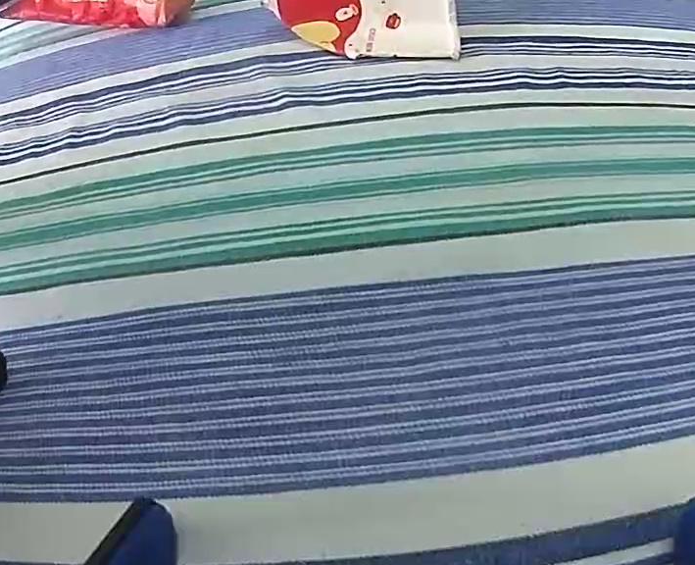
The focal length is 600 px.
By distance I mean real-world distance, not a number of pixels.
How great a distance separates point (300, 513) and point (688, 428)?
8.6 centimetres

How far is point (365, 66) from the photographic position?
9.11 inches

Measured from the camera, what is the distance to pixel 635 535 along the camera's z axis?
0.10 metres

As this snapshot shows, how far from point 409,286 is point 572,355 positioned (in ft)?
0.14

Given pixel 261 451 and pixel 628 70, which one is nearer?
pixel 261 451

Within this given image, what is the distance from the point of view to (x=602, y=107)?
20.1 cm

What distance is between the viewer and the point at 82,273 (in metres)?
0.17

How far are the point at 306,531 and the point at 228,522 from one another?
0.053ft

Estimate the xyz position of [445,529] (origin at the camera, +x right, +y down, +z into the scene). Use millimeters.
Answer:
(18, 47, 108)

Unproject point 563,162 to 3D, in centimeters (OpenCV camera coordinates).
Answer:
(6.7, -3.9, 18.0)

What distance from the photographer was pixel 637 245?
0.500 ft

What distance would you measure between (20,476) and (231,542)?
0.191 ft

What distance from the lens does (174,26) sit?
288 millimetres

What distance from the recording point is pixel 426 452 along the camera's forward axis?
119 mm

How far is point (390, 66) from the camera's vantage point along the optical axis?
23.0cm

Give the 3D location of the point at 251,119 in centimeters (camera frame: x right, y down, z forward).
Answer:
(-3.6, -5.9, 21.2)

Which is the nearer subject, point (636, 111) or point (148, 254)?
point (148, 254)

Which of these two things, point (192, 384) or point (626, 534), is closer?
point (626, 534)

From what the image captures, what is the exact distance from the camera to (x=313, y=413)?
5.06 inches

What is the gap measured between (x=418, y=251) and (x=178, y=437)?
0.08 meters

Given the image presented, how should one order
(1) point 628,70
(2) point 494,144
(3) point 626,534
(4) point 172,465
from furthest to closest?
1. (1) point 628,70
2. (2) point 494,144
3. (4) point 172,465
4. (3) point 626,534

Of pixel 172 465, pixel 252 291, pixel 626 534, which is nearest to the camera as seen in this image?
pixel 626 534

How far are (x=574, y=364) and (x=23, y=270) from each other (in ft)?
0.54
